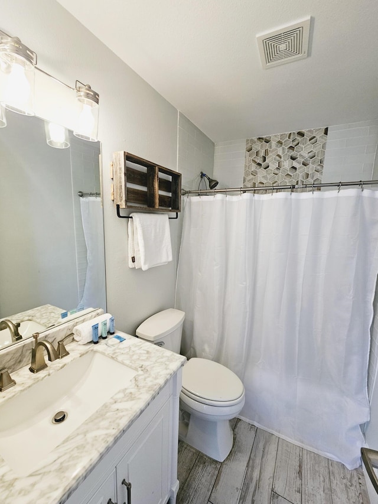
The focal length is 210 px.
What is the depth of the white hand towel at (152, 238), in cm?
139.7
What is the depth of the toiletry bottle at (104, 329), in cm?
108.3
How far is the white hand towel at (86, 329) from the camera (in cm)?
101.1
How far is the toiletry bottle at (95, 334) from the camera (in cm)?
103.4
